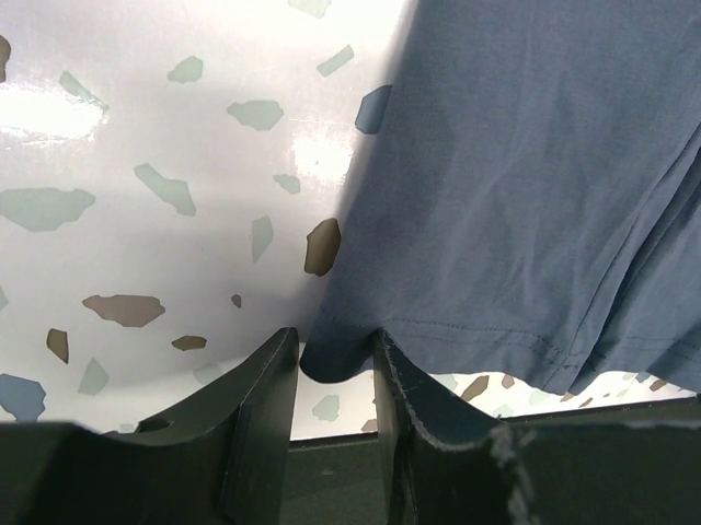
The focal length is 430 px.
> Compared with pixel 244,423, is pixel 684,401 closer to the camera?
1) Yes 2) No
2) No
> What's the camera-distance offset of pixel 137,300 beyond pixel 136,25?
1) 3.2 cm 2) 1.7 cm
1) 3.2 cm
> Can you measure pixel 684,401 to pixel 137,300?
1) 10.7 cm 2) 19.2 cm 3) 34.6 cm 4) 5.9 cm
3) 34.6 cm
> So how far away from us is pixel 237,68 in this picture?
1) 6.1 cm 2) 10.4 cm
2) 10.4 cm
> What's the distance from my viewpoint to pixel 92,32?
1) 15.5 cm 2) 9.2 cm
2) 9.2 cm
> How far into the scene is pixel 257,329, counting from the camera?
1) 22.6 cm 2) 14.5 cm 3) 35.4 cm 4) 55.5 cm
2) 14.5 cm
